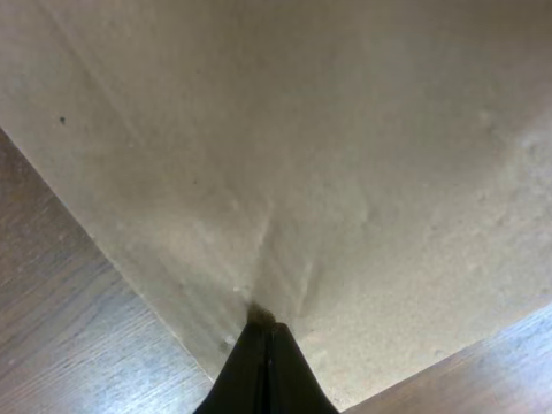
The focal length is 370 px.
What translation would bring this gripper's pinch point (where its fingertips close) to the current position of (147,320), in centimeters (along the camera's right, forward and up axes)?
(-6.9, 11.1, -2.9)

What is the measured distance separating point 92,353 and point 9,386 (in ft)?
0.173

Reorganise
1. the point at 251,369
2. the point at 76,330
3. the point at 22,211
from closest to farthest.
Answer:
1. the point at 251,369
2. the point at 22,211
3. the point at 76,330

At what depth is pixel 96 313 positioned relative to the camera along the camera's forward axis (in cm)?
20.1

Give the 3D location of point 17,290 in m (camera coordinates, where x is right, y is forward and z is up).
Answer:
(-0.135, 0.191, -0.044)

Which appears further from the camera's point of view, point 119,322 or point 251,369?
point 119,322

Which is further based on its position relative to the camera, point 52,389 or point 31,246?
point 52,389

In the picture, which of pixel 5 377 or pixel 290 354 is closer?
pixel 290 354

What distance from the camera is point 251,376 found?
0.222 ft

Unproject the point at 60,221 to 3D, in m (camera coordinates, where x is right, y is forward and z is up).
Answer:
(-0.106, 0.181, -0.007)

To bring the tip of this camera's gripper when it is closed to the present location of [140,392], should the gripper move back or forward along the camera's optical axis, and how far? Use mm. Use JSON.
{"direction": "forward", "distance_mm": 127}

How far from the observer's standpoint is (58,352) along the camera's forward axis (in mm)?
206

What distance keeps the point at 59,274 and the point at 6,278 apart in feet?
0.087

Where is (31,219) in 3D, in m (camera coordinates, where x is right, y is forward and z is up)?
(-0.120, 0.180, -0.006)

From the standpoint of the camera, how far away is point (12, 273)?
188 millimetres

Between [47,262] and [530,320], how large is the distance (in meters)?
0.291

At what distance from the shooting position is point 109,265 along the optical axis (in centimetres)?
19.3

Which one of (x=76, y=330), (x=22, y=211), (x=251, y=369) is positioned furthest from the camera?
(x=76, y=330)

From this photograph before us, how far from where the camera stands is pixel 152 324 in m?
0.208

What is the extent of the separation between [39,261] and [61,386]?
8.2 centimetres

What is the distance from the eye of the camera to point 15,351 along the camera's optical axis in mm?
203

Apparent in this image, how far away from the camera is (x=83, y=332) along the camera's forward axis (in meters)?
0.204

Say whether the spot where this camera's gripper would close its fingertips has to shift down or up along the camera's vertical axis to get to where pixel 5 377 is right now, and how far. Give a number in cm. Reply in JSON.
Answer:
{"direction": "down", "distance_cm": 6.3}

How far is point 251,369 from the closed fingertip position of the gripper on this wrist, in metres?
0.026

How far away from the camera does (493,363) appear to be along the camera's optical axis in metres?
0.251

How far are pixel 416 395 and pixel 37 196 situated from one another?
26.1 centimetres

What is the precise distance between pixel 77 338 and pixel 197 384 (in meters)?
0.075
